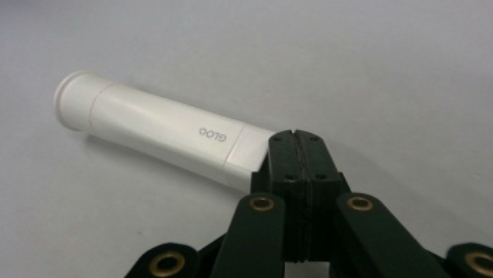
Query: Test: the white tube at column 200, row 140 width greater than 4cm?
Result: no
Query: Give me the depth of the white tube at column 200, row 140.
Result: 9.3cm
